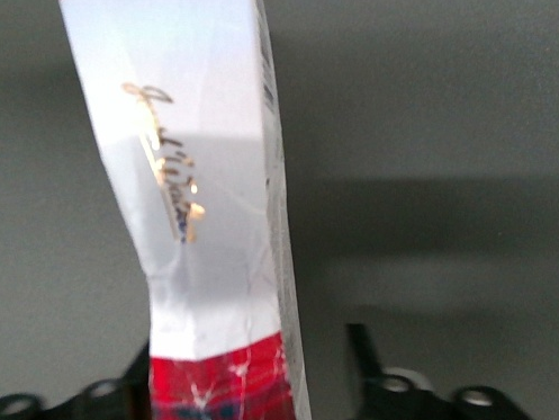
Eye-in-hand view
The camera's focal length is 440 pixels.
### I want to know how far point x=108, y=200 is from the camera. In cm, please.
Roughly 19.5cm.

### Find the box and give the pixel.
x=186, y=171

